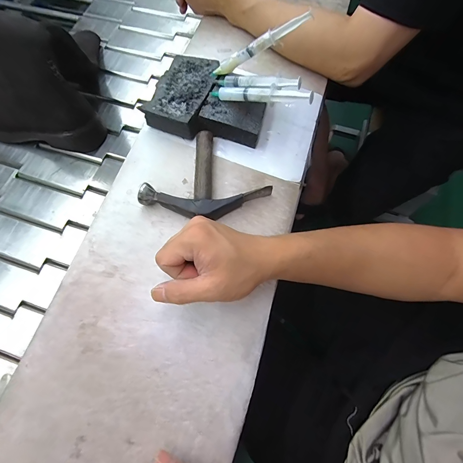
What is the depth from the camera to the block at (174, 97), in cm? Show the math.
Edge pixels: (190, 56), (164, 132)
Actual span across the view: about 12.1 cm
Span in pixels = sqrt((190 - 164)^2 + (132 - 56)^2) = 80 px
Focal length: about 280 px
Distance from the camera = focal length * actual span / span in pixels = 280 * 12.1 / 80 = 42.4 cm
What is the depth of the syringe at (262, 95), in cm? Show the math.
Edge pixels: (211, 93), (313, 97)
Actual span across the view: about 13.5 cm
Span in pixels = sqrt((313 - 211)^2 + (97 - 93)^2) = 102 px
Distance from the camera = focal length * actual span / span in pixels = 280 * 13.5 / 102 = 37.1 cm
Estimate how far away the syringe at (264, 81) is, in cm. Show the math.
Edge pixels: (217, 80), (301, 83)
Actual span across the view: about 11.5 cm
Span in pixels = sqrt((301 - 217)^2 + (83 - 80)^2) = 84 px
Distance from the camera = focal length * actual span / span in pixels = 280 * 11.5 / 84 = 38.3 cm
